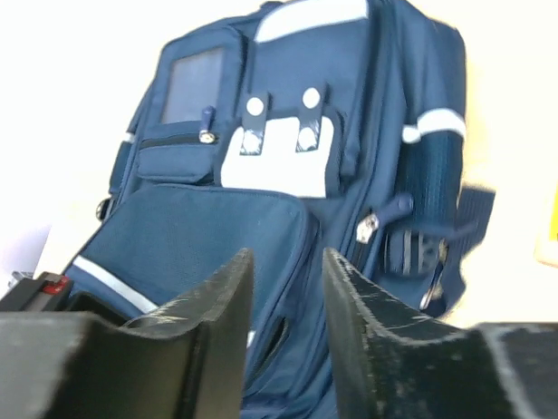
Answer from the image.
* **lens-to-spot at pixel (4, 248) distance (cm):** 56.4
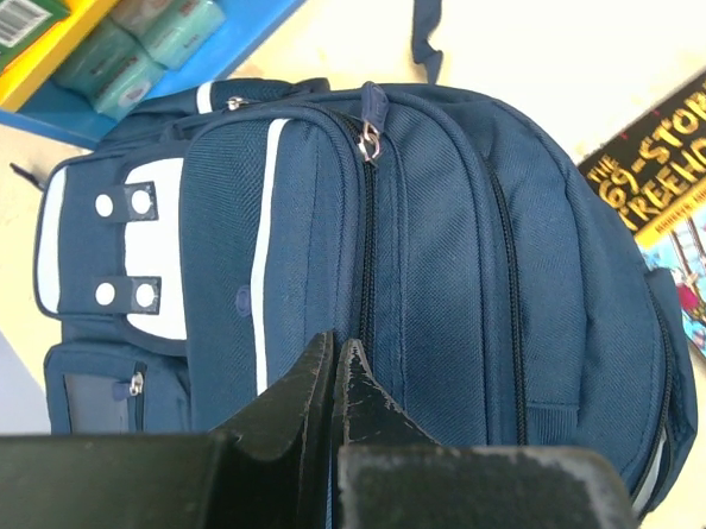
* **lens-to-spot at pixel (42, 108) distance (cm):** 35.0
